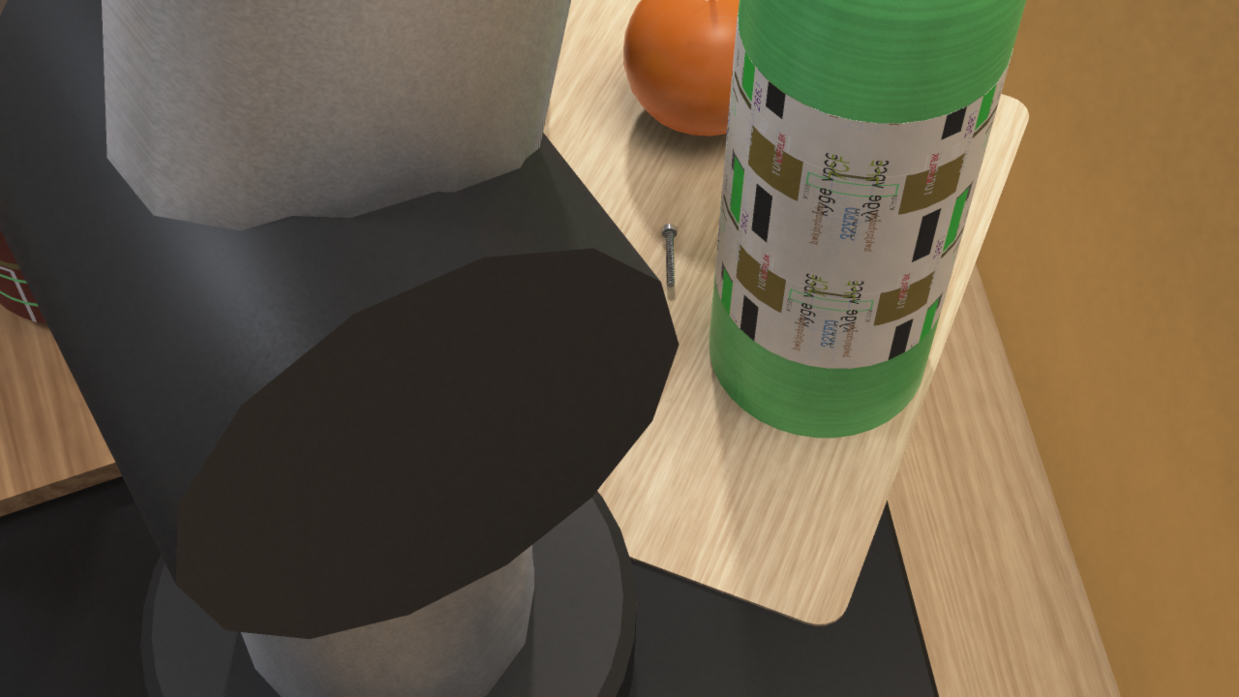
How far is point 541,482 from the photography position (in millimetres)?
346

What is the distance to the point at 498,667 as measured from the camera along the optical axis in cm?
45.3

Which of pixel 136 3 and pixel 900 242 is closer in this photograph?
pixel 136 3

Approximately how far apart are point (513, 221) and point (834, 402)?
0.260 metres

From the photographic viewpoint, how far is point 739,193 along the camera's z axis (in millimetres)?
483

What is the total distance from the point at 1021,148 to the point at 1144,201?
25.3cm

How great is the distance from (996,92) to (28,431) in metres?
0.326

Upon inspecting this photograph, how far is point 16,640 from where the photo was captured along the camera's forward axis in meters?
0.503

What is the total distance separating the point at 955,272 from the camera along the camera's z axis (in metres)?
0.592

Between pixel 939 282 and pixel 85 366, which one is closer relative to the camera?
pixel 85 366

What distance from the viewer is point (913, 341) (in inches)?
20.43

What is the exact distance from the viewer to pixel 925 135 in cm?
43.4

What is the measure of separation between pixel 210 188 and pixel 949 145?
8.94 inches

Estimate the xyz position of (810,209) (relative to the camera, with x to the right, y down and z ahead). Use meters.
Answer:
(0.054, -0.039, 0.461)

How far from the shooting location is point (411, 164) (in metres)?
0.281

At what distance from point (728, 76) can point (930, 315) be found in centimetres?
12.9

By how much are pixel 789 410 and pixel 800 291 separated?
2.46 inches

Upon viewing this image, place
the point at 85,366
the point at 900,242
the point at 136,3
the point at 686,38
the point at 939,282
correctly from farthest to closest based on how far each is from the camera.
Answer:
the point at 686,38 → the point at 939,282 → the point at 900,242 → the point at 85,366 → the point at 136,3

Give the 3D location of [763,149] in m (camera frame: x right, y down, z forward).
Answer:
(0.040, -0.056, 0.457)

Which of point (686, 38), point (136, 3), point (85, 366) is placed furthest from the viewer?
point (686, 38)

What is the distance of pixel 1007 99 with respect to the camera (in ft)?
2.116

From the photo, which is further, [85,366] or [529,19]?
[85,366]

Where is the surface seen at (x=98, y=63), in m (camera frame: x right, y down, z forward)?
(-0.101, -0.055, 0.316)
